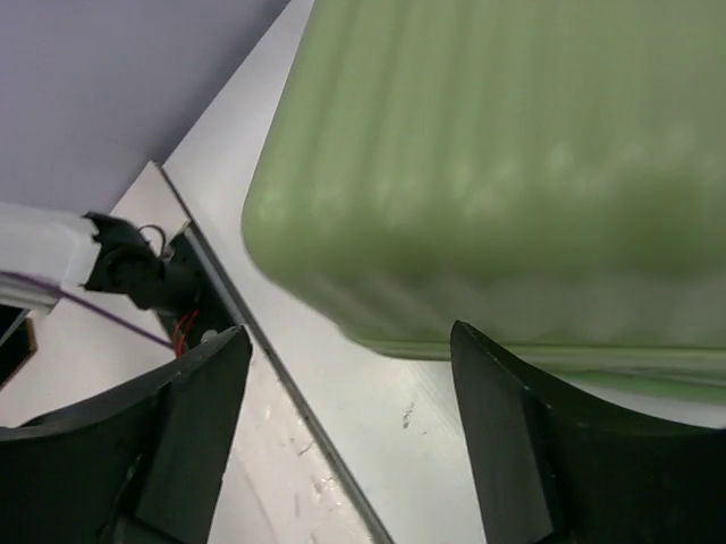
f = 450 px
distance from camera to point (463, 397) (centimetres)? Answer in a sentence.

The camera is separated from point (463, 397) by 13.4 cm.

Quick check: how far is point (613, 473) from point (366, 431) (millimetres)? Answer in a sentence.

The direct distance between point (613, 473) and point (366, 431) works out to 369 mm.

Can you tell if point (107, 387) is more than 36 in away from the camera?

no

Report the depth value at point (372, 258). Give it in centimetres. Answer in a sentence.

From the lens, point (372, 258) is about 17.5 cm away.

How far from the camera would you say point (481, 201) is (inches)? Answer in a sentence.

Along the camera's viewing axis, point (481, 201) is 5.8 in out.

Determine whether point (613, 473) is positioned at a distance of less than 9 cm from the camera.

yes

